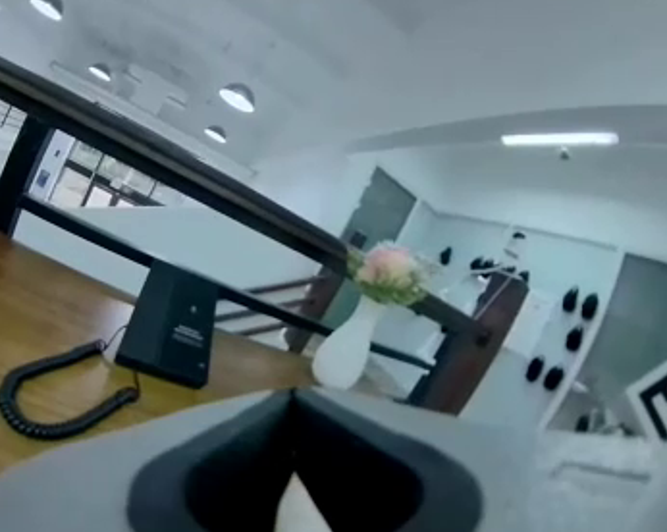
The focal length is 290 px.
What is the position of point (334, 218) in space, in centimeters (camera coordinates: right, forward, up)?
(2.3, 432.1, 70.3)

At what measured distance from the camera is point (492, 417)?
3.14 meters

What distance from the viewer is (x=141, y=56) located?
423.4 centimetres

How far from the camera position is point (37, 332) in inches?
11.15

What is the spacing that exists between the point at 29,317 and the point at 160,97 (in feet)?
23.55

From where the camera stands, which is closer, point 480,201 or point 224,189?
point 224,189

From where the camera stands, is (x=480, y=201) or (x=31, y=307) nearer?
(x=31, y=307)

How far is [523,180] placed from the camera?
3723 mm

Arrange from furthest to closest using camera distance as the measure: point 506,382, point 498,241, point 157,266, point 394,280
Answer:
point 498,241
point 506,382
point 394,280
point 157,266

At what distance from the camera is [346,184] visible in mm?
4266

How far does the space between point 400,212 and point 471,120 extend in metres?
2.84

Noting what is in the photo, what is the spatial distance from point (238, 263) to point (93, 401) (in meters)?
2.21

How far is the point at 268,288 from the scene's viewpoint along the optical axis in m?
2.65

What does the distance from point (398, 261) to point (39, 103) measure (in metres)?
0.93

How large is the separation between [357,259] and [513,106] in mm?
1956

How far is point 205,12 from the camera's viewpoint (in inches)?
138.34

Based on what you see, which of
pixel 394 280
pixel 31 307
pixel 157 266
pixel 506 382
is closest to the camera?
pixel 31 307

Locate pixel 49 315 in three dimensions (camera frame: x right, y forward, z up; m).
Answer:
(-0.444, 0.327, -0.087)

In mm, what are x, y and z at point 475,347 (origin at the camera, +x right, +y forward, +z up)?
(744, 1475, -426)

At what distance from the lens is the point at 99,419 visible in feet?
0.81

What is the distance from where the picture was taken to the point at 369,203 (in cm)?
455.3

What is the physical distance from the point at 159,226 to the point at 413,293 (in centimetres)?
196.6

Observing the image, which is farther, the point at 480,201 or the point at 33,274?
the point at 480,201
